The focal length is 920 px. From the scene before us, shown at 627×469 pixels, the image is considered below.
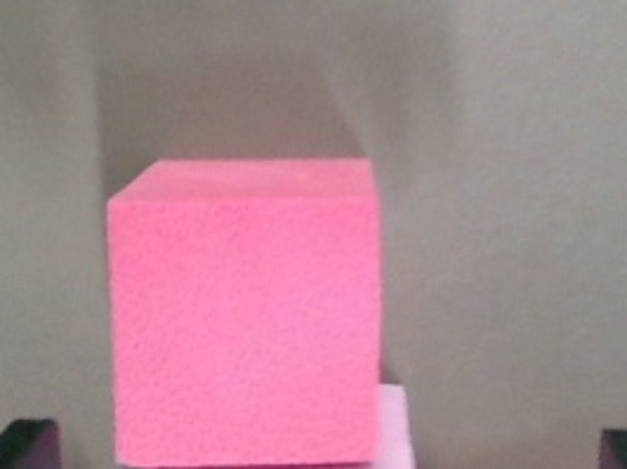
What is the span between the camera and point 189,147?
25.3 cm

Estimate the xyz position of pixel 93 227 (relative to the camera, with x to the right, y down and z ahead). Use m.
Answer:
(-0.060, -0.003, 0.258)

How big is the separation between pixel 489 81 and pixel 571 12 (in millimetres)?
29

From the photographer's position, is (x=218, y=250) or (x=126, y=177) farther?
(x=126, y=177)

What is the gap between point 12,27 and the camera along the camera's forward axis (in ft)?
0.810

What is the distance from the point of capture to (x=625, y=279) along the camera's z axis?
257 millimetres

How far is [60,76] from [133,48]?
0.83 inches

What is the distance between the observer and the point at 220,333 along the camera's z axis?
18.7 cm

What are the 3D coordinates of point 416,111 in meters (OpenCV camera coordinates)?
(0.028, -0.034, 0.249)

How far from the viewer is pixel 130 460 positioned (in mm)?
193

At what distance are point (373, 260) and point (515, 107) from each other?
87 millimetres

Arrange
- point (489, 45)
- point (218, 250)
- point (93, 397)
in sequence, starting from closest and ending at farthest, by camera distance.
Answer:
point (218, 250)
point (489, 45)
point (93, 397)

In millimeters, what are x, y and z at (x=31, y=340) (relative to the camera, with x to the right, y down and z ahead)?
(-78, 29, 266)

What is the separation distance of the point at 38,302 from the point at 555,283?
0.474 ft

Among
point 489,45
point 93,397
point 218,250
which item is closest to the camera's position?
point 218,250

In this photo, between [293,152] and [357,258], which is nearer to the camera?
[357,258]

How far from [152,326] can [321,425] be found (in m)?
0.040

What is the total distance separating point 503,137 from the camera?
0.819 feet

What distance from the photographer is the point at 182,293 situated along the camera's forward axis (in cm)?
18.5

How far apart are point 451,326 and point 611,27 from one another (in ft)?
0.312

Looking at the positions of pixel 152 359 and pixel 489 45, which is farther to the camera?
pixel 489 45

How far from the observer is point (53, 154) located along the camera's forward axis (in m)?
0.254

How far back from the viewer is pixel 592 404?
26.6 centimetres
